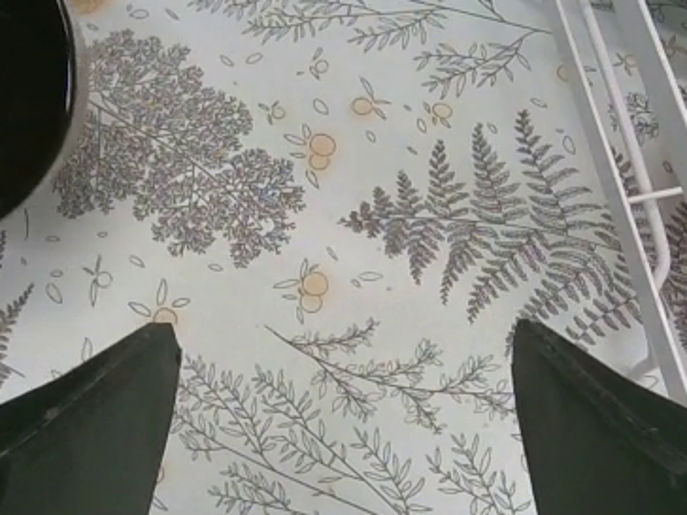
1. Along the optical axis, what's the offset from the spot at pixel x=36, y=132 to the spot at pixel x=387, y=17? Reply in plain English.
The spot at pixel x=387, y=17 sits 3.1 inches further back.
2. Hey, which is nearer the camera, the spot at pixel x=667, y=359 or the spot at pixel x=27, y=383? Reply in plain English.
It looks like the spot at pixel x=667, y=359 is nearer.
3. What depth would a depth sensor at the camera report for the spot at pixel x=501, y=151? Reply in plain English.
That's 11.9 inches.
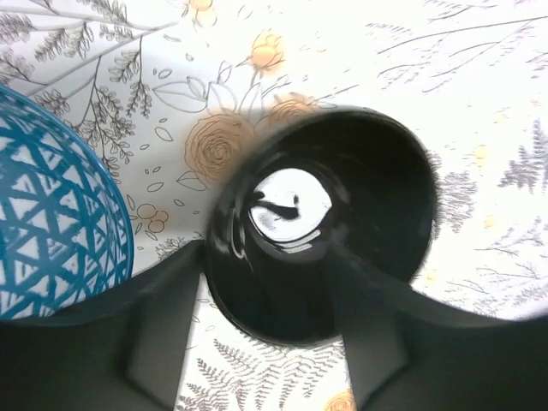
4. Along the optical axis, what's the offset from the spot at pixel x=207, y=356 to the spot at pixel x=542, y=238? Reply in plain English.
The spot at pixel x=542, y=238 sits 2.3 inches further back.
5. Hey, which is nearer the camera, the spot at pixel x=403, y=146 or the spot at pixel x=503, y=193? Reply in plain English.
It looks like the spot at pixel x=403, y=146 is nearer.
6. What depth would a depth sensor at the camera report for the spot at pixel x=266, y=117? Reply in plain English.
That's 7.0 inches.
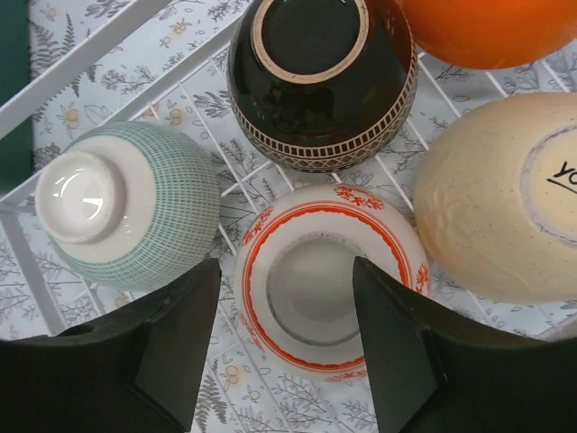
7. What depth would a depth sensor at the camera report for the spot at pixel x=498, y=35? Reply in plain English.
That's 6.9 inches.
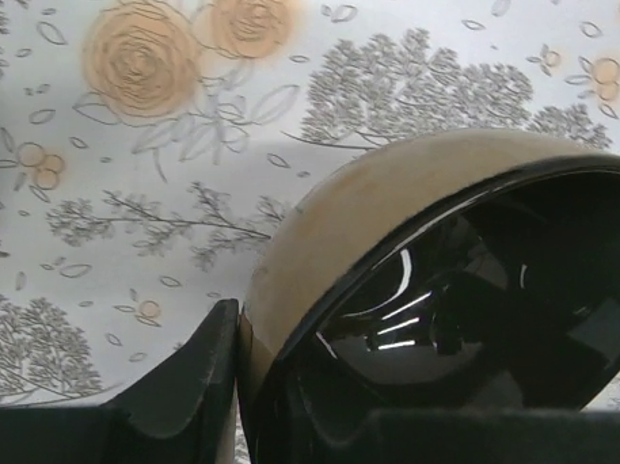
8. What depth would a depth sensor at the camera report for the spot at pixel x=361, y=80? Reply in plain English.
That's 7.9 inches.
